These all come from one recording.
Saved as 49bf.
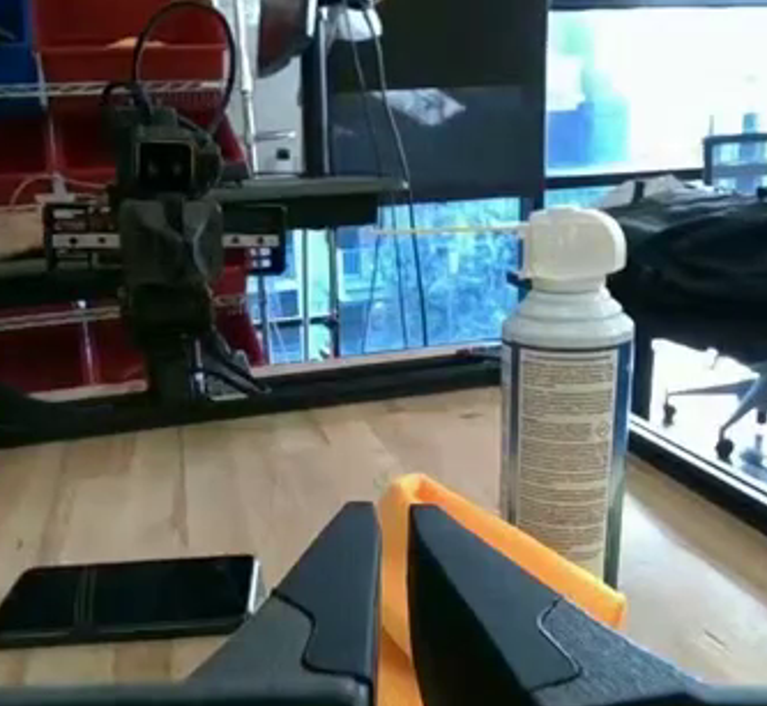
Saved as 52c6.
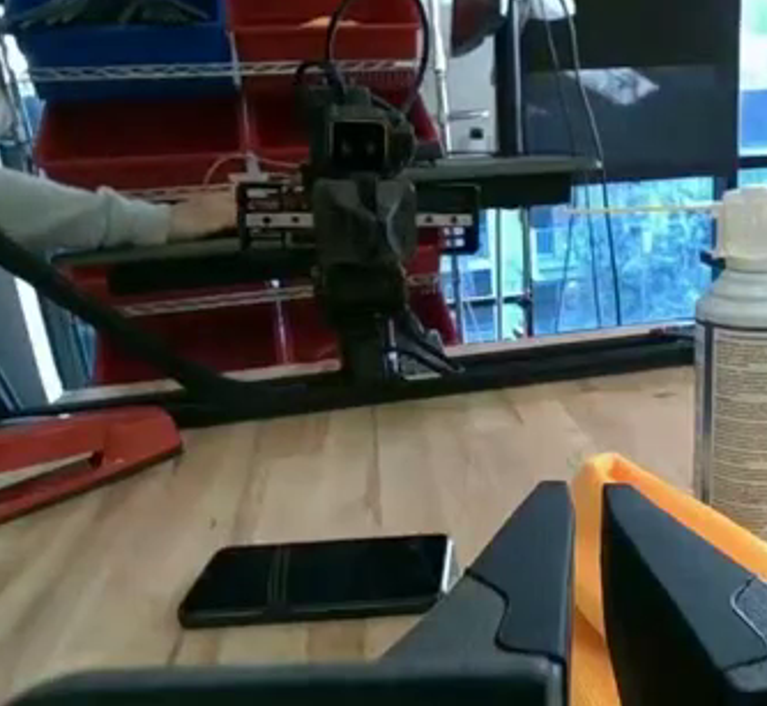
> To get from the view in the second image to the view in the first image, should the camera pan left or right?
Right
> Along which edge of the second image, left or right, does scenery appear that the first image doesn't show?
Left
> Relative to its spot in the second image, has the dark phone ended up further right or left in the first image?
Left
